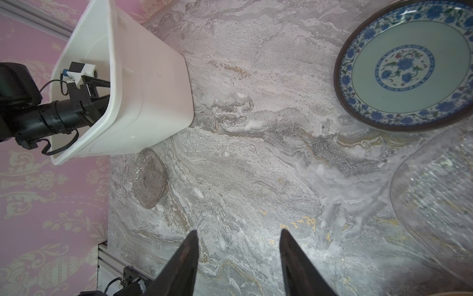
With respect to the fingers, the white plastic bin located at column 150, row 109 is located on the left.
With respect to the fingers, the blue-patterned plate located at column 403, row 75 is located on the right.
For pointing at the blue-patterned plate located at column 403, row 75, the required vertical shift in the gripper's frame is up.
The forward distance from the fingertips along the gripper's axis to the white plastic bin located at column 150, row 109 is 23.4 cm.
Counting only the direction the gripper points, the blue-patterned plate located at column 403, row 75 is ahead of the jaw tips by 16.0 cm.
